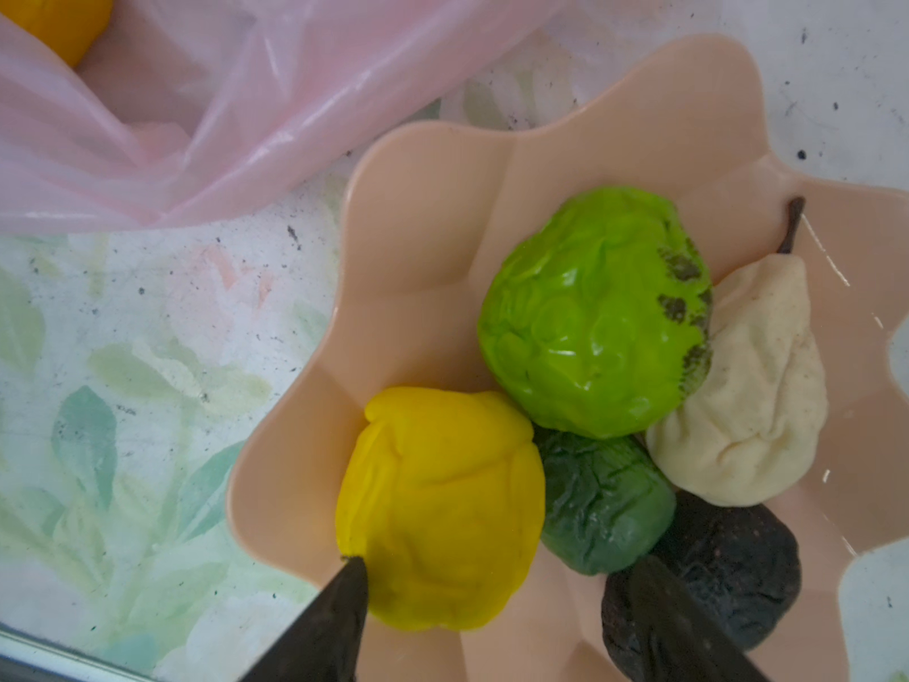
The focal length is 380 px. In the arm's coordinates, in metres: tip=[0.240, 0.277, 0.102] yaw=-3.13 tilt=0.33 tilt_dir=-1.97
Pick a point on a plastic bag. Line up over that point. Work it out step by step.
Plastic bag: at (146, 107)
Going straight down, the gripper lands at: (492, 559)
Gap right in the picture ~ -0.119 m
Gap up in the picture ~ 0.130 m
Picture right, in the arm's axes = (cos(yaw), sin(yaw)) = (cos(-3.13), sin(-3.13)) = (-1.000, -0.012)
Picture up, in the arm's axes = (-sin(yaw), cos(yaw)) = (0.012, -1.000)
Move = gap right * picture right + gap up * picture up = -0.119 * (-1.000, -0.012) + 0.130 * (0.012, -1.000) = (0.121, -0.129) m
Goal = tip + move = (0.240, 0.277) + (0.121, -0.129) = (0.361, 0.148) m
Length of the move = sqrt(0.121**2 + (-0.129)**2) = 0.177 m
Already lined up (within 0.02 m)? 0.177 >= 0.02, so no
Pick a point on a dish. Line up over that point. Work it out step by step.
Dish: at (453, 190)
Going straight down, the gripper lands at: (492, 559)
Gap right in the picture ~ -0.008 m
Gap up in the picture ~ 0.094 m
Picture right, in the arm's axes = (cos(yaw), sin(yaw)) = (cos(-3.13), sin(-3.13)) = (-1.000, -0.012)
Picture up, in the arm's axes = (-sin(yaw), cos(yaw)) = (0.012, -1.000)
Move = gap right * picture right + gap up * picture up = -0.008 * (-1.000, -0.012) + 0.094 * (0.012, -1.000) = (0.009, -0.094) m
Goal = tip + move = (0.240, 0.277) + (0.009, -0.094) = (0.249, 0.183) m
Length of the move = sqrt(0.009**2 + (-0.094)**2) = 0.094 m
Already lined up (within 0.02 m)? 0.094 >= 0.02, so no
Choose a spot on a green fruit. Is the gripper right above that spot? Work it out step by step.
Green fruit: at (593, 320)
Going straight down, the gripper lands at: (492, 559)
Gap right in the picture ~ 0.030 m
Gap up in the picture ~ 0.059 m
Picture right, in the arm's axes = (cos(yaw), sin(yaw)) = (cos(-3.13), sin(-3.13)) = (-1.000, -0.012)
Picture up, in the arm's axes = (-sin(yaw), cos(yaw)) = (0.012, -1.000)
Move = gap right * picture right + gap up * picture up = 0.030 * (-1.000, -0.012) + 0.059 * (0.012, -1.000) = (-0.029, -0.059) m
Goal = tip + move = (0.240, 0.277) + (-0.029, -0.059) = (0.211, 0.218) m
Length of the move = sqrt((-0.029)**2 + (-0.059)**2) = 0.066 m
Lined up (within 0.02 m)? 0.066 >= 0.02, so no
